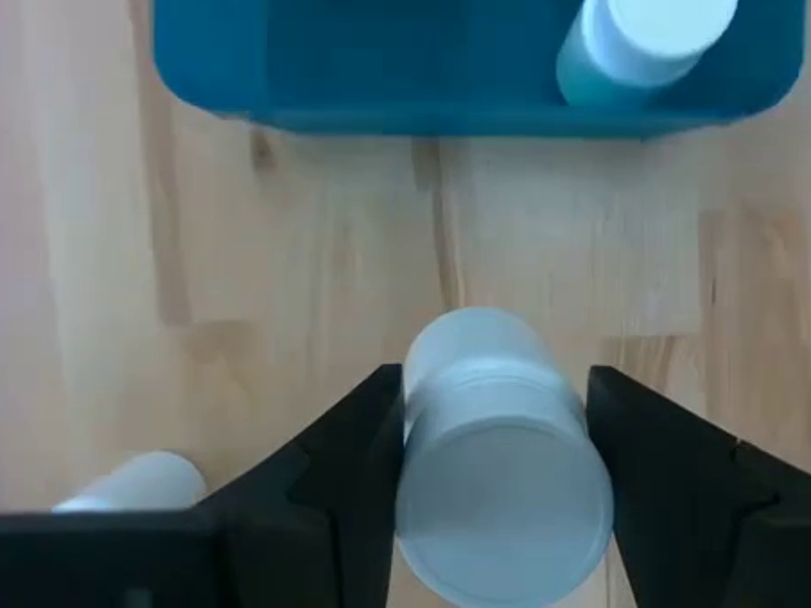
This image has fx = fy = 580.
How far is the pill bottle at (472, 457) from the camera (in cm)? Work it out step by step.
Actual size ≈ 3.0 cm
Edge pixels: (404, 457), (600, 457)
Size in the image = 600 - 404 = 196 px
Depth = focal length * actual size / size in the image = 580 * 3.0 / 196 = 8.9 cm
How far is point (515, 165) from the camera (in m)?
0.231
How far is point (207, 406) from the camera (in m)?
0.239
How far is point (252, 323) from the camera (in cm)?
23.7
